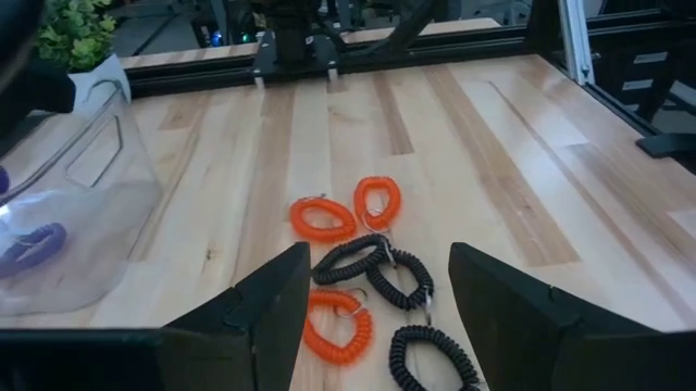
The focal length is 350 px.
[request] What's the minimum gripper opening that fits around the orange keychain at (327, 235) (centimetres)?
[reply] Probably around 5.4cm.
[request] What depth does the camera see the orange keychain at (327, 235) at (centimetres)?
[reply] Close to 29.0cm.
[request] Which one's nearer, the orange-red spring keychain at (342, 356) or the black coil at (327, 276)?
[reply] Pretty sure it's the orange-red spring keychain.
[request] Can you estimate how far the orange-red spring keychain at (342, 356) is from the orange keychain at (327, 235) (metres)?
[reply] Around 0.102m.
